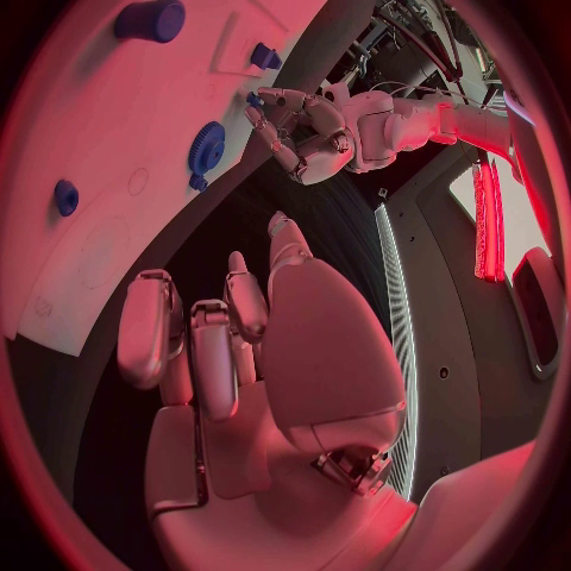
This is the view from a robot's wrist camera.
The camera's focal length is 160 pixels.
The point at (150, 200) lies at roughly 13 cm from the camera.
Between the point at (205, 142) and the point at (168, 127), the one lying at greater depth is the point at (205, 142).
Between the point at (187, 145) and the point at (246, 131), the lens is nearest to the point at (187, 145).
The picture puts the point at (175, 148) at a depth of 12 cm.
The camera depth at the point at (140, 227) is 13 cm.
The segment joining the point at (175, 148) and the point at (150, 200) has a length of 5 cm.
